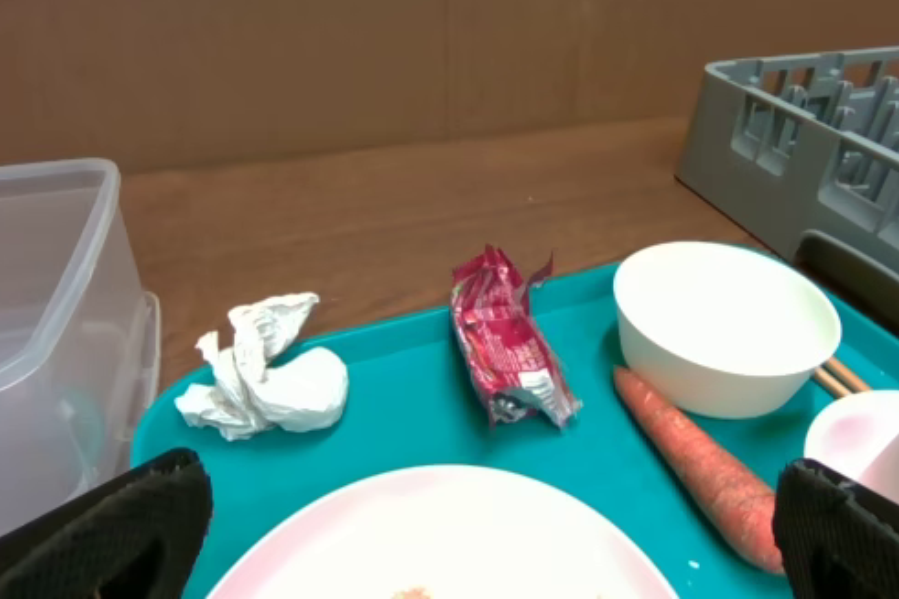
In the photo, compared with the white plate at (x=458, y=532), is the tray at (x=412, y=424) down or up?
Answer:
up
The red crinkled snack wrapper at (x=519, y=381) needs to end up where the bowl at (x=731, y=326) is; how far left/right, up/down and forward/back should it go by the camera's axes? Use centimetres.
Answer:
right 12.9 / up 2.6 / forward 3.4
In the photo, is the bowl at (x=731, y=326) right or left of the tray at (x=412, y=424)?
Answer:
right
